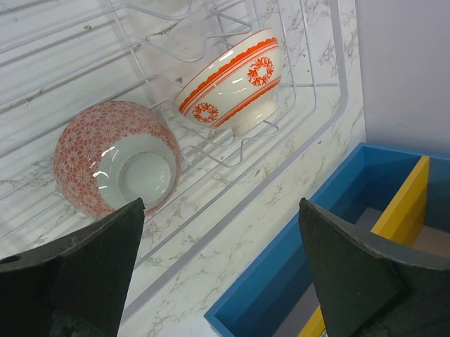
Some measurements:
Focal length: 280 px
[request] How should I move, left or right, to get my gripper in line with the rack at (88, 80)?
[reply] left
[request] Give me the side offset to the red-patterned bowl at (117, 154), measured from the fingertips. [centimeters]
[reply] left: 7.9 centimeters
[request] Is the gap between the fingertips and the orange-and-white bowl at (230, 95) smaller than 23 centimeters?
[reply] yes
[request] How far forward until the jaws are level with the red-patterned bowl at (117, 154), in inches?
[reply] roughly 2.6 inches
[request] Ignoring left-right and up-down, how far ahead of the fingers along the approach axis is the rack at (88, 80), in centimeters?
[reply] roughly 14.4 centimeters
